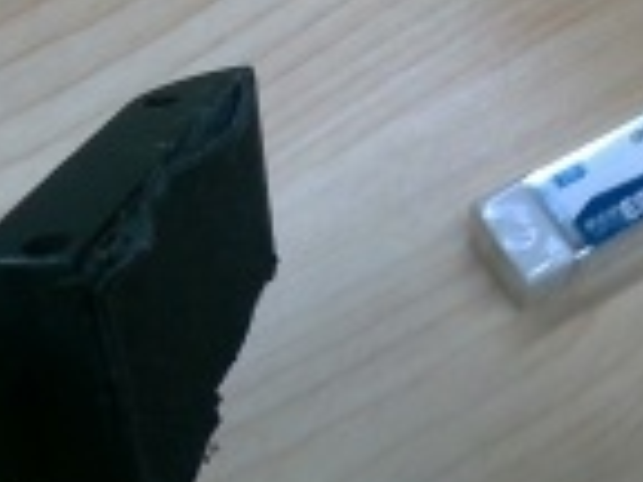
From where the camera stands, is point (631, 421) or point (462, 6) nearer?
point (631, 421)

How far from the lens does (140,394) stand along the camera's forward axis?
3.20 inches

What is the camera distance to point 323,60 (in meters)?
0.19

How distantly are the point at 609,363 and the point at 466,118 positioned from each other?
53mm

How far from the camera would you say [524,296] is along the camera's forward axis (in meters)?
0.16

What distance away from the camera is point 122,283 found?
7.8cm

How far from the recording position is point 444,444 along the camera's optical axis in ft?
0.51

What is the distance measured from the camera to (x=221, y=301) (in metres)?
0.10

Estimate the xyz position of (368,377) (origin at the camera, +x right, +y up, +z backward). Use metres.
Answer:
(0.008, -0.022, -0.160)

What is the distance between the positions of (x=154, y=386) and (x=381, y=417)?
0.08m

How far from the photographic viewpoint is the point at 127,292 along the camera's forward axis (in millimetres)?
79

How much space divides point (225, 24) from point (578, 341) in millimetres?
91

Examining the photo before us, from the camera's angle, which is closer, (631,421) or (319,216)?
(631,421)

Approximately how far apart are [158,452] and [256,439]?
74 mm

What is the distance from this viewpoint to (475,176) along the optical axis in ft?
0.57

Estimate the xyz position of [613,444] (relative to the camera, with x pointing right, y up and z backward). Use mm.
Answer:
(46, -33, -152)

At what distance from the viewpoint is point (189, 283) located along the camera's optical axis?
9.0 centimetres

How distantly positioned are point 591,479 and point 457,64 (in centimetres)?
8.1

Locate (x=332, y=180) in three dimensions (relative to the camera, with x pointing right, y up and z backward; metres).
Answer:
(0.003, 0.011, -0.176)

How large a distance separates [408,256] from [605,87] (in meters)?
0.05
